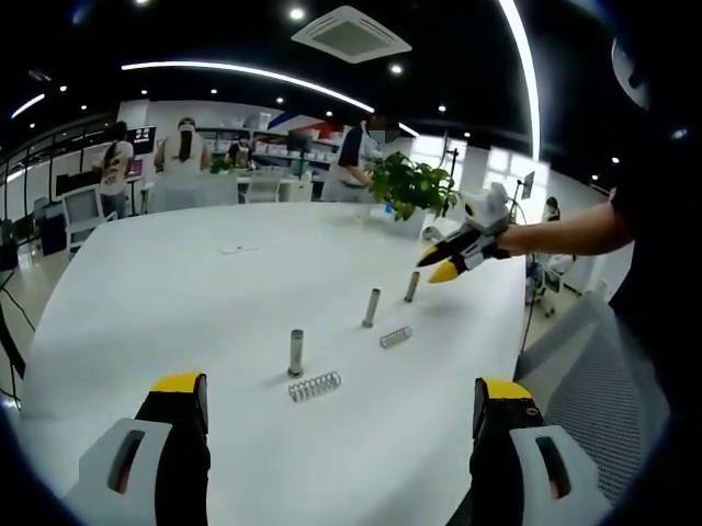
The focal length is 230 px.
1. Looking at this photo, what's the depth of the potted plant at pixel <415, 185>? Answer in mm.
805
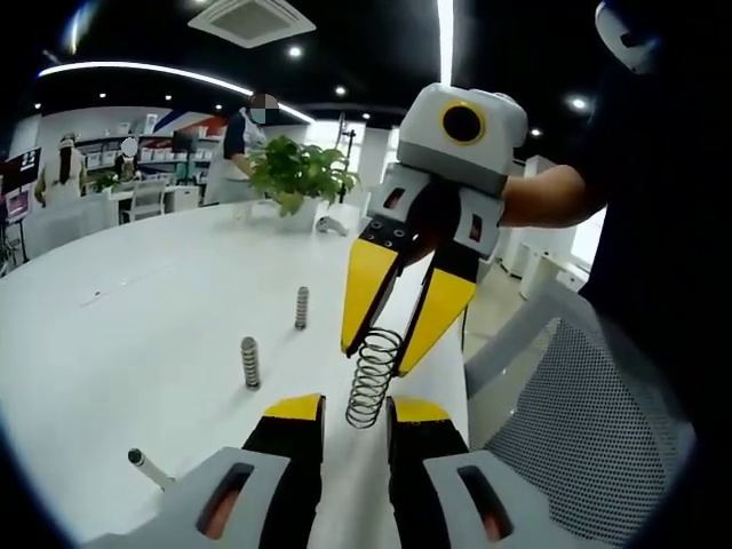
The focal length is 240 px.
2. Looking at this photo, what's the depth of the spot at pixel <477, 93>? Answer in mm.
102
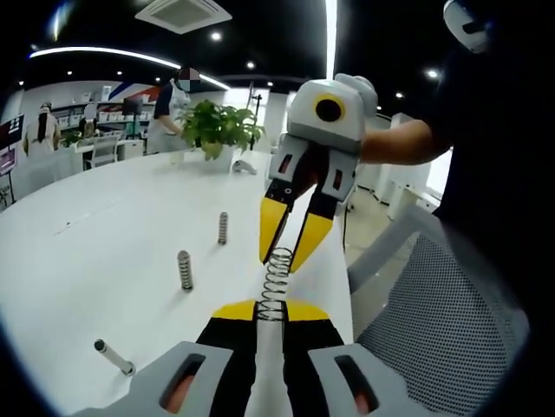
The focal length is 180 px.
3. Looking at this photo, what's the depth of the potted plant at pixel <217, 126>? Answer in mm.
670
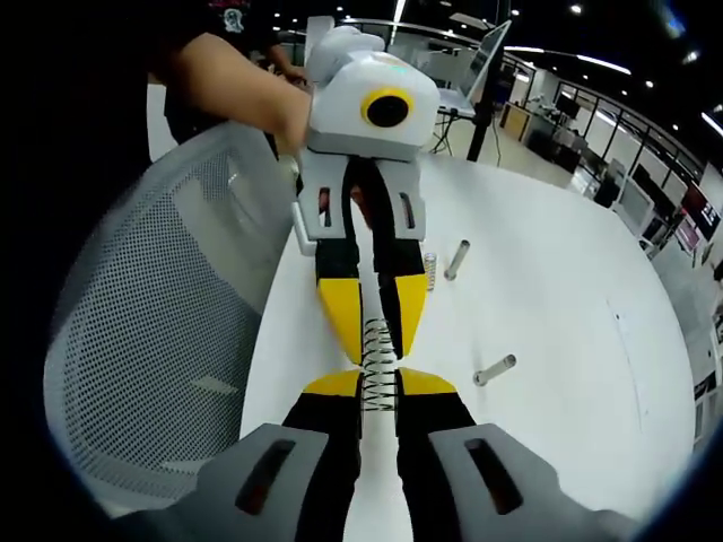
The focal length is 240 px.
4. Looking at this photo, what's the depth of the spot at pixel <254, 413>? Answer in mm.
164
